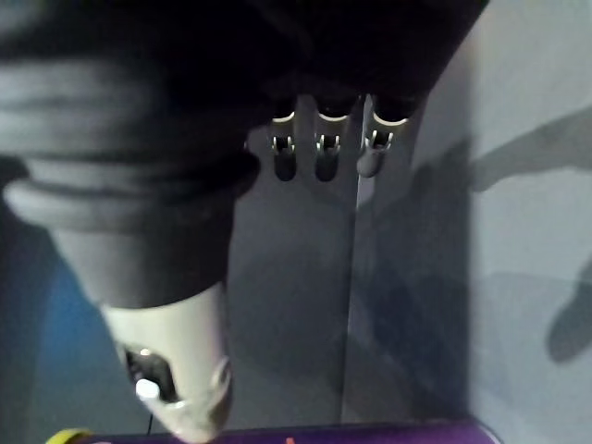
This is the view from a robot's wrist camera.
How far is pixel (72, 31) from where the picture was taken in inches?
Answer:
1.3
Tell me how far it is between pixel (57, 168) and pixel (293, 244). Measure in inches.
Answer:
14.4
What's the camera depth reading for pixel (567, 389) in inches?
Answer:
5.0
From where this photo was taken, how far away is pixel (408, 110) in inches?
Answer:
4.4
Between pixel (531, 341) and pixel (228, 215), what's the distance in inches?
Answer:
6.9
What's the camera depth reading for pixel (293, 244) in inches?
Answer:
16.0
